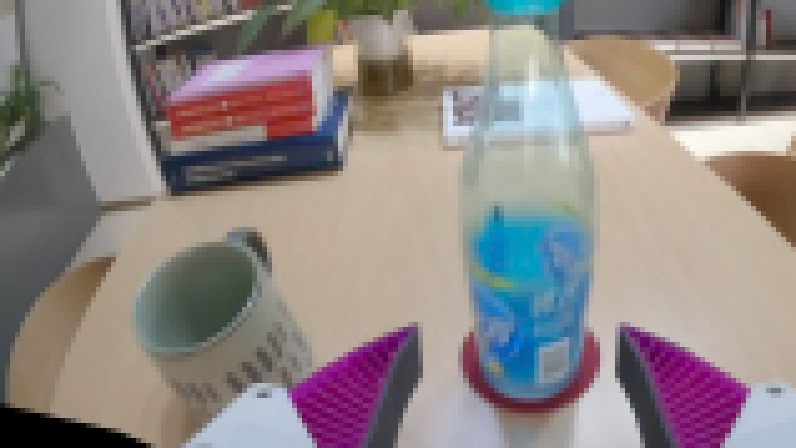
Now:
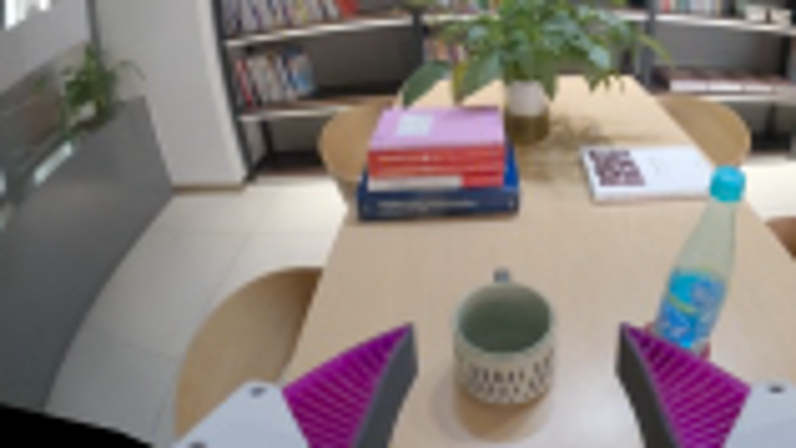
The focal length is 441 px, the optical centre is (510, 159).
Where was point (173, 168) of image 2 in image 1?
[98, 185]
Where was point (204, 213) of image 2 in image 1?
[126, 229]
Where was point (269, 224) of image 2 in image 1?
hidden
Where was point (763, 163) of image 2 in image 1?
[708, 125]
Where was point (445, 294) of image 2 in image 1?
hidden
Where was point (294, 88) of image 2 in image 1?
hidden
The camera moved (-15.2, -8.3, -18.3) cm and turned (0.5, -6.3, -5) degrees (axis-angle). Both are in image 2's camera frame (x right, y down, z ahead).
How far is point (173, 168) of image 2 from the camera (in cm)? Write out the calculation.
Match in image 1: (98, 185)
Lens distortion: too large to triangulate
Estimated depth ≈ 206.1 cm
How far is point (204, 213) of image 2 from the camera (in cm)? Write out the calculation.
Match in image 1: (126, 229)
Lens distortion: too large to triangulate
Estimated depth ≈ 194.9 cm
